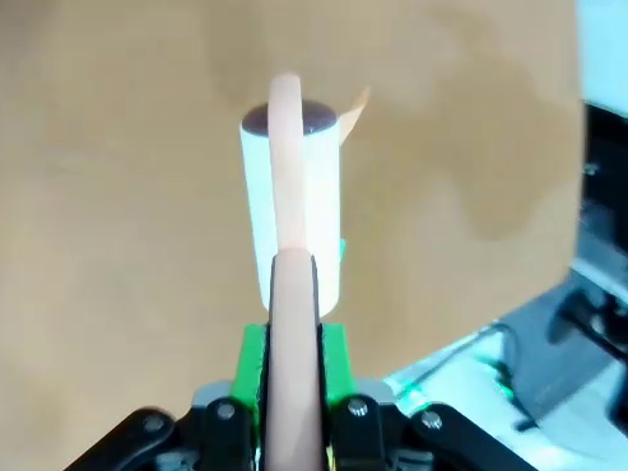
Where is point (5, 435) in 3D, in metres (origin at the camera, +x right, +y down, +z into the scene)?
(-0.343, 0.229, 0.404)

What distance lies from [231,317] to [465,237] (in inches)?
11.63

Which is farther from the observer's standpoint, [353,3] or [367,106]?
[367,106]

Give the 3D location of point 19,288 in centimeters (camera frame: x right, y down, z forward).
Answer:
(-26.4, 4.9, 35.7)

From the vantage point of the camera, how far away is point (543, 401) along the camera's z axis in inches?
103.03

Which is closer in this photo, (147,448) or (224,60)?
(147,448)

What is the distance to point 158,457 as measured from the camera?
9.1cm

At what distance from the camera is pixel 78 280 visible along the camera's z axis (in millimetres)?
378

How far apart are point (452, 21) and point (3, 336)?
1.789ft

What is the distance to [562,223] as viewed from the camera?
0.624m

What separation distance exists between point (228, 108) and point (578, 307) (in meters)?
2.370

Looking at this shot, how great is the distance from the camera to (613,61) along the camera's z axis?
105.9cm

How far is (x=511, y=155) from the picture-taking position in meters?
0.528

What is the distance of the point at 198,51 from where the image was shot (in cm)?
34.4

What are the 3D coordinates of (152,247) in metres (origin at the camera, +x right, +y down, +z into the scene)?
(-0.144, 0.011, 0.396)

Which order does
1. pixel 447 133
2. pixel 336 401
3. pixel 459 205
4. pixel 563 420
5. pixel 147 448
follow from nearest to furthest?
1. pixel 147 448
2. pixel 336 401
3. pixel 447 133
4. pixel 459 205
5. pixel 563 420

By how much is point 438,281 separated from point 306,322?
449mm

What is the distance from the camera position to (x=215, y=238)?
41.8 centimetres

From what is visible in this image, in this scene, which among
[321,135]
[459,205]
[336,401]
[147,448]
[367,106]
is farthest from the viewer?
[459,205]

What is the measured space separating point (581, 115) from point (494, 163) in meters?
0.181

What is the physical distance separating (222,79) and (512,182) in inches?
14.97

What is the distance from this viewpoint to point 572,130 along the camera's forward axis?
560 millimetres

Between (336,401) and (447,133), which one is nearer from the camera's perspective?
(336,401)
